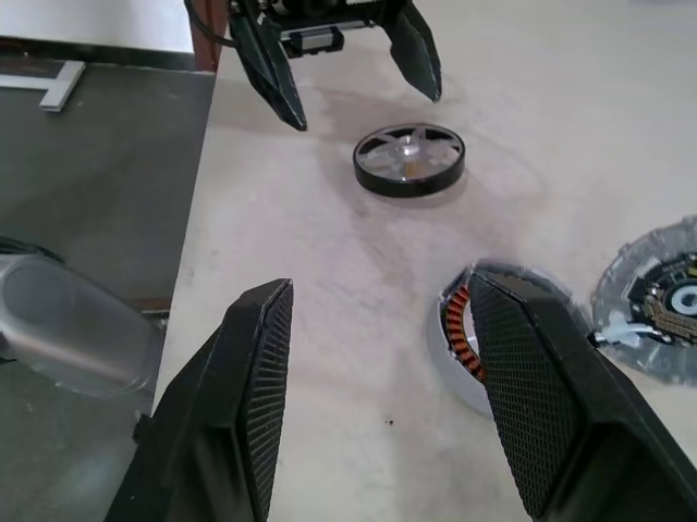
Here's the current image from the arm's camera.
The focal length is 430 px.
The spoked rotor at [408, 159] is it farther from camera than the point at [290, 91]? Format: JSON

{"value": true}

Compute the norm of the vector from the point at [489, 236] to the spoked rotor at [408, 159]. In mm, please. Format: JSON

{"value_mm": 83}

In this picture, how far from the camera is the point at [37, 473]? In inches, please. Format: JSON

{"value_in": 33}

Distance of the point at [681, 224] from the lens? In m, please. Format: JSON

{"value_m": 0.24}

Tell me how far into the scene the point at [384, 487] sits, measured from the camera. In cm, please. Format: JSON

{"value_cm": 21}

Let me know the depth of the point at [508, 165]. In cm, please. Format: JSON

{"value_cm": 36}

